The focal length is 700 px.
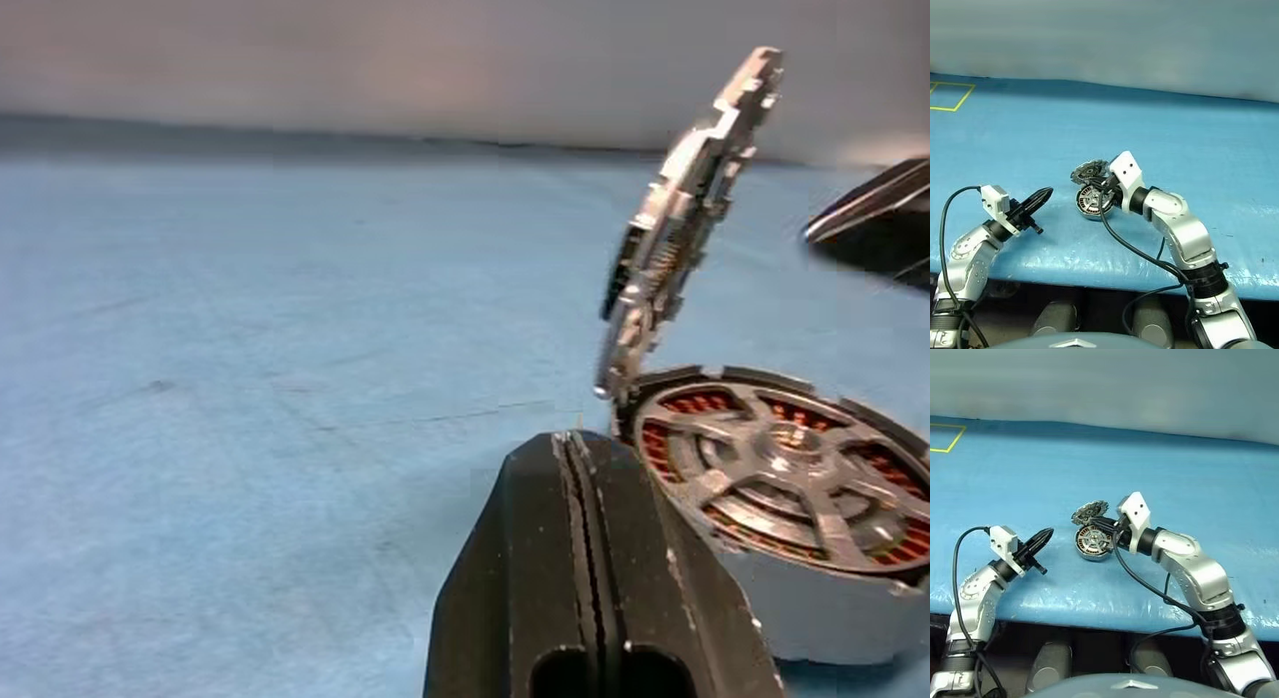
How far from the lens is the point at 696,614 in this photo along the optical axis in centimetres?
6.3

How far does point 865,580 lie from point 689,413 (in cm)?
6.3

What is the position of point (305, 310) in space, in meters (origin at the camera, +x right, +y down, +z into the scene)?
(-0.065, -0.015, 0.286)

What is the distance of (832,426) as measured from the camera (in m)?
0.192

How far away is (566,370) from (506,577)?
8.04 inches

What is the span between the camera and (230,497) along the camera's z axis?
18.0 centimetres

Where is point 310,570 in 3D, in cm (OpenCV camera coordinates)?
(-3.6, 5.2, 16.1)

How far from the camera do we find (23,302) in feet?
0.864

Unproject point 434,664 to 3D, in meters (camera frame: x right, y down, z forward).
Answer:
(-0.003, 0.029, 0.063)

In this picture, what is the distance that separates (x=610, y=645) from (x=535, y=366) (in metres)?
0.210

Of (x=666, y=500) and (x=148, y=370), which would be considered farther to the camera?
(x=148, y=370)

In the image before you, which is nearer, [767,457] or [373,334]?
[767,457]

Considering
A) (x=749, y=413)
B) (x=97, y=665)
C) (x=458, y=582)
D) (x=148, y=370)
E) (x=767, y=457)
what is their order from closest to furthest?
(x=458, y=582)
(x=97, y=665)
(x=767, y=457)
(x=749, y=413)
(x=148, y=370)

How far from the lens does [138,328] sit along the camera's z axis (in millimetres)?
255

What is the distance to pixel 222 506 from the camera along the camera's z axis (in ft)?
0.579

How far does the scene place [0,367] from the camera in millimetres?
222

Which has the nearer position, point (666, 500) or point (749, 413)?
point (666, 500)

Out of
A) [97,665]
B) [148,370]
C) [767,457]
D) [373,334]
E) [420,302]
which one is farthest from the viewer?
[420,302]

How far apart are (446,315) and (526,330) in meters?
0.035

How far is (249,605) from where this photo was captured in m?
0.149

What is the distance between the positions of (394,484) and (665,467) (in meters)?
0.075

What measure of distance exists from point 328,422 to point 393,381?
0.114 feet

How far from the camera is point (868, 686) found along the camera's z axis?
14.9cm
